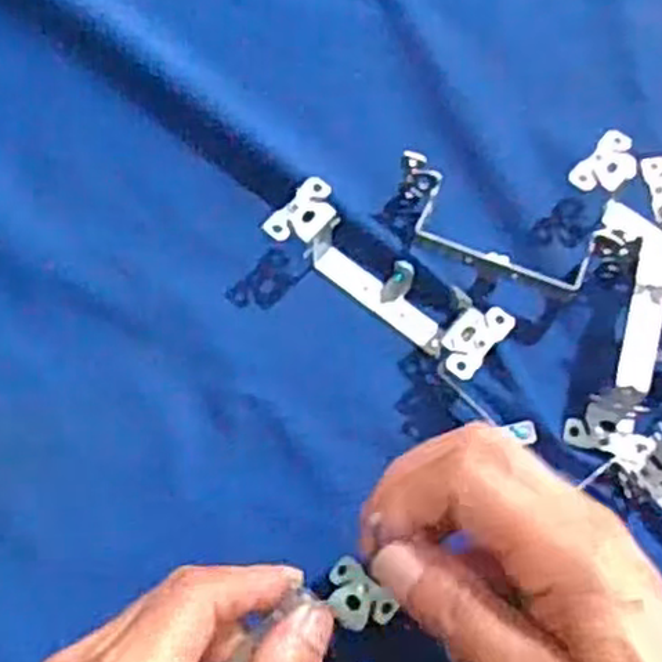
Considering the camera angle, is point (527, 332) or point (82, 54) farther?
point (82, 54)

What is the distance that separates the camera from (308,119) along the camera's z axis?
0.429 meters

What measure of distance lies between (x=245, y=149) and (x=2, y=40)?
13.0cm

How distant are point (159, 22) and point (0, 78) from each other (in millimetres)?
79

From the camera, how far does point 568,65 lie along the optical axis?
442 mm

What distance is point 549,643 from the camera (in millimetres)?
266

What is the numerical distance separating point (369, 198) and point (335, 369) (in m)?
0.081

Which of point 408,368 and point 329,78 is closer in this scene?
point 408,368

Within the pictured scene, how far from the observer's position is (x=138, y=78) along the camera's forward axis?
0.432 m

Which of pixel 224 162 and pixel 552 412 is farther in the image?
pixel 224 162

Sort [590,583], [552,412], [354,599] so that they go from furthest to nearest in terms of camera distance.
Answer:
1. [552,412]
2. [354,599]
3. [590,583]

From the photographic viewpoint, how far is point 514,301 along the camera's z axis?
39.1cm

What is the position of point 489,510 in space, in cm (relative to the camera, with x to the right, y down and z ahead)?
(4.8, 5.4, 27.2)

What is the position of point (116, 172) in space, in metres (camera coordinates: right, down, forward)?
(-0.097, -0.072, 0.418)

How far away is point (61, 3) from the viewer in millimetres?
445

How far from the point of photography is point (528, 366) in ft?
1.254

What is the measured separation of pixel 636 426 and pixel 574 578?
124mm

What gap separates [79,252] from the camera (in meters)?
0.405

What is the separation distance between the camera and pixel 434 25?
17.61 inches

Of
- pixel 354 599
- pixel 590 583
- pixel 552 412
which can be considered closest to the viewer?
pixel 590 583

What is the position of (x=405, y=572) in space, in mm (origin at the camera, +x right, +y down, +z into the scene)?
(23, 76, 285)

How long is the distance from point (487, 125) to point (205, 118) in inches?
5.15

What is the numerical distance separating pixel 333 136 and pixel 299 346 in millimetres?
104
